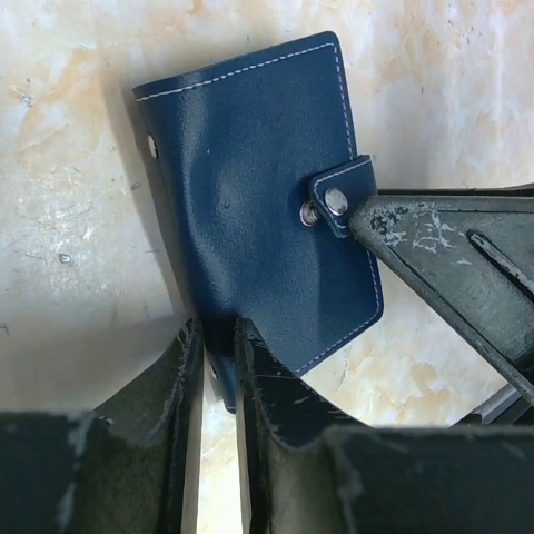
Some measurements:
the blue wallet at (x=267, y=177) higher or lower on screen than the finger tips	higher
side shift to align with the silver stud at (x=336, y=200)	3.8 centimeters right
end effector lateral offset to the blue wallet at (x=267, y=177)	1.5 centimeters right
